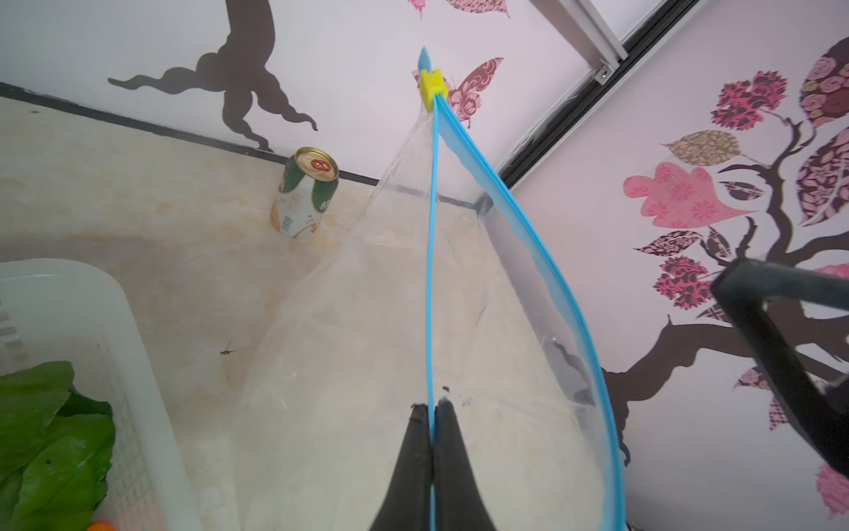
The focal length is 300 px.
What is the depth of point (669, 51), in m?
0.56
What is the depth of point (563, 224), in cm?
68.8
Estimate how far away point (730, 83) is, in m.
0.49
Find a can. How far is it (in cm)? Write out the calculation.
Location: (305, 193)
Edge pixels: (290, 238), (320, 149)
Apparent size = √((320 − 290)² + (238 − 149)²) = 94 px
True size ≈ 12.0 cm
Depth = focal length × true size / apparent size = 300 × 12.0 / 94 = 38.3 cm
